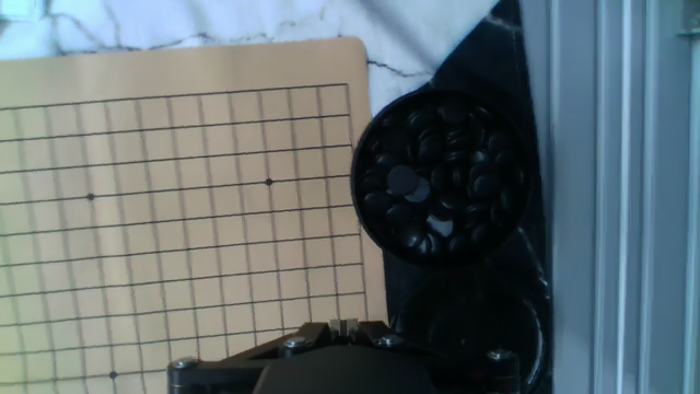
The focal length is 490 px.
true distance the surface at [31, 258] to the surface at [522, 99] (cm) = 39.7
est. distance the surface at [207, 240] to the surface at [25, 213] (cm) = 13.6
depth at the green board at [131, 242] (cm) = No green board visible.
